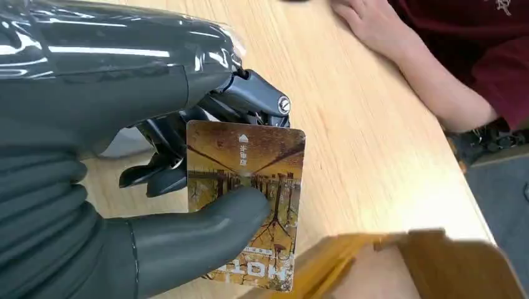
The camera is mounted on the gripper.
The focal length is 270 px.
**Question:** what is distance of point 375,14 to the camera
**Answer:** About 0.504 metres.

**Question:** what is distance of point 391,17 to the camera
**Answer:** About 0.506 metres.

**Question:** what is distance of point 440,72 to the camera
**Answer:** About 0.514 metres.

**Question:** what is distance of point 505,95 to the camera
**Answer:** About 0.511 metres.

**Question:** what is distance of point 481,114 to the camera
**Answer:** About 0.527 metres.

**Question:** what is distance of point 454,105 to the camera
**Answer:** About 0.525 metres.

